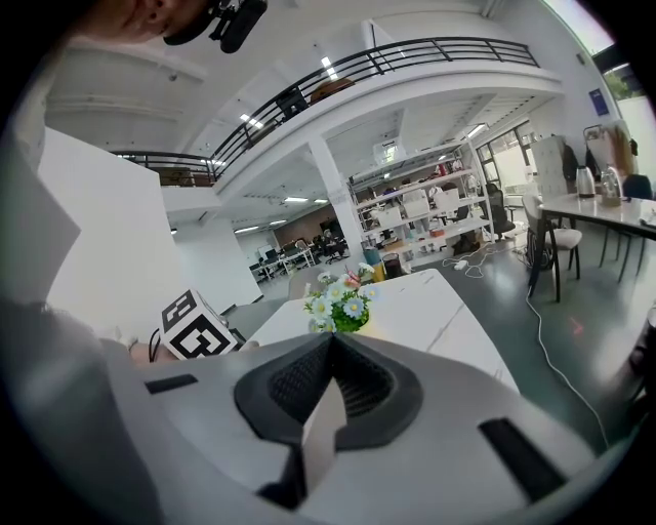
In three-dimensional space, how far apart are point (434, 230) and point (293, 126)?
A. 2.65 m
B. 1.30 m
A
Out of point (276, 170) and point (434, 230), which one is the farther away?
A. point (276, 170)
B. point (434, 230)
A
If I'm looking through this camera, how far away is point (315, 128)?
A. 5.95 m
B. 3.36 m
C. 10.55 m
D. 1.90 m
D
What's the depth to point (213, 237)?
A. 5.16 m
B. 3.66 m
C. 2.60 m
B
